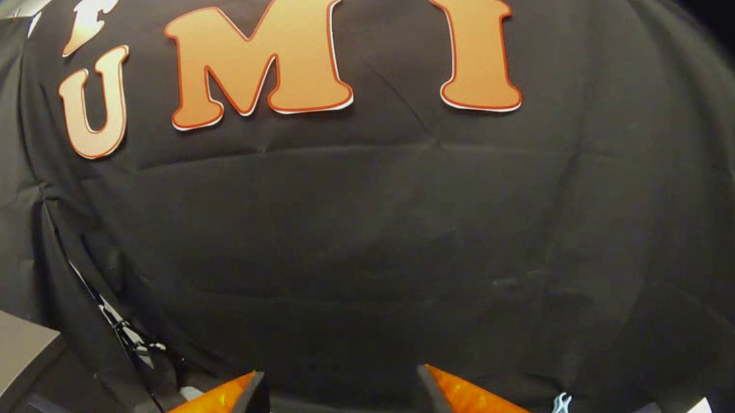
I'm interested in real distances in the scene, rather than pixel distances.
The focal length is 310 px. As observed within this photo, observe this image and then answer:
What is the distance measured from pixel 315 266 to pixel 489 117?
20.28 inches

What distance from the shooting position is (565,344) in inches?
28.04

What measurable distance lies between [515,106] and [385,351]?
753mm

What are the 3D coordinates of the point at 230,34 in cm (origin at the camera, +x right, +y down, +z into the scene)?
(-26.2, -41.9, 49.2)

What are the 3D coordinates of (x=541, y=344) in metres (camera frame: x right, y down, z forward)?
(0.525, 0.433, 0.716)

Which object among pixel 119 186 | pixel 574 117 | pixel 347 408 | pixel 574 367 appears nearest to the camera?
pixel 574 117

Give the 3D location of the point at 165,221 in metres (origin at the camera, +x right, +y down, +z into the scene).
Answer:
(-0.502, 0.027, 0.659)

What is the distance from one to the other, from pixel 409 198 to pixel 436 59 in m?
0.321

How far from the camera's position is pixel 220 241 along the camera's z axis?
0.669 meters

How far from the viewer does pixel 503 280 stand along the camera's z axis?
655mm

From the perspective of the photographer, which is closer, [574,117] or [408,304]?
[574,117]

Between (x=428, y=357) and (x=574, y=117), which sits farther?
(x=428, y=357)

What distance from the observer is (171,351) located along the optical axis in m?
0.901

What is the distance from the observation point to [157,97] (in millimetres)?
539

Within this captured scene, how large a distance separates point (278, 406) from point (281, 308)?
639 mm

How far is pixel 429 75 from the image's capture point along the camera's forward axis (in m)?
0.526

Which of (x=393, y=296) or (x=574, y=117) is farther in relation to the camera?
(x=393, y=296)

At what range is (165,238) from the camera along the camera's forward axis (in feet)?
2.226

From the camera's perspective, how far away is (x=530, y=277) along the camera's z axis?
0.648m

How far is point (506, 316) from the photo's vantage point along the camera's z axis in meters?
0.690

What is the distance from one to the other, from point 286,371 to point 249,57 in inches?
39.34

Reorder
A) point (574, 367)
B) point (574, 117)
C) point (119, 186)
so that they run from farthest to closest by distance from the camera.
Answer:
1. point (574, 367)
2. point (119, 186)
3. point (574, 117)

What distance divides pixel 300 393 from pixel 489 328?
695 millimetres
